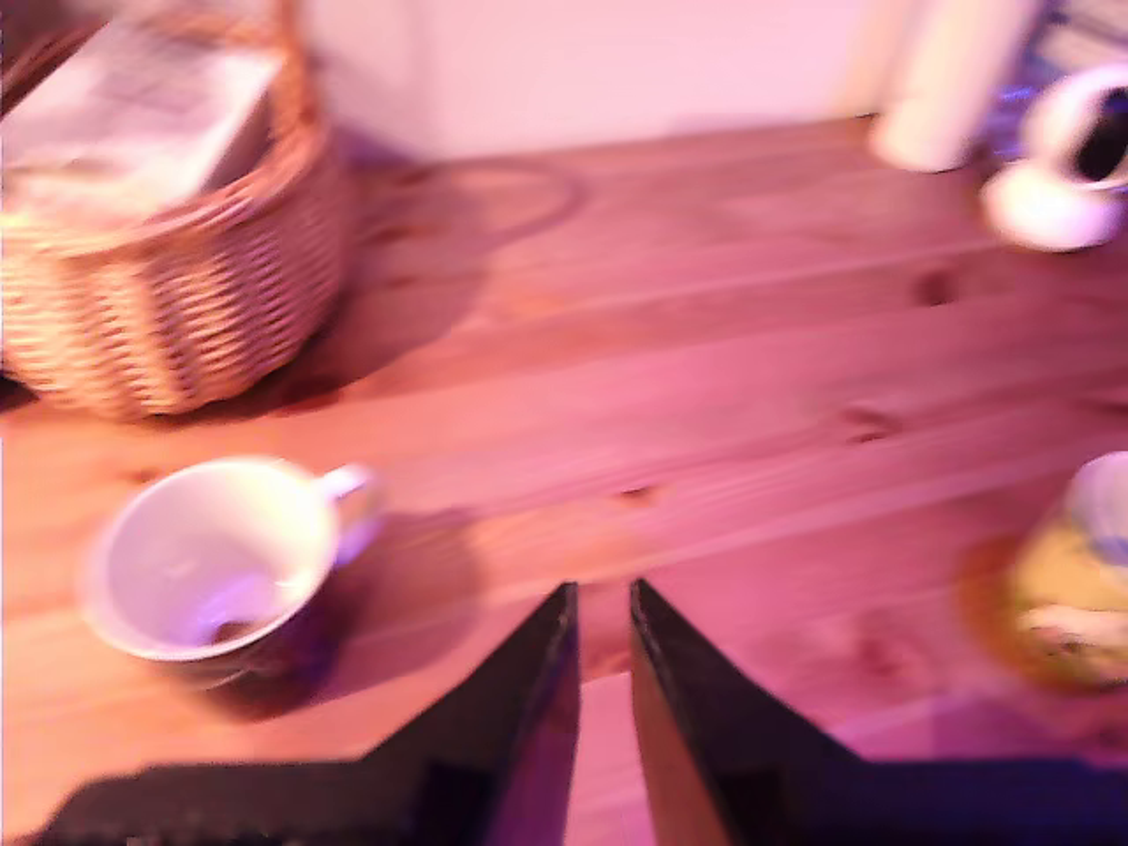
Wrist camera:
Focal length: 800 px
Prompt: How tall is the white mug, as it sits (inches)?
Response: about 3.2 in

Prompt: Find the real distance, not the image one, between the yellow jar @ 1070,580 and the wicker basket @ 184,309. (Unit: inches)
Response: about 16.0 in

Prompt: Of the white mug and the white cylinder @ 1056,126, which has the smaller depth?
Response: the white mug

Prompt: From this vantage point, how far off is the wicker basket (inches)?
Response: about 14.6 in

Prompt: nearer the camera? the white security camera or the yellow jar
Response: the yellow jar

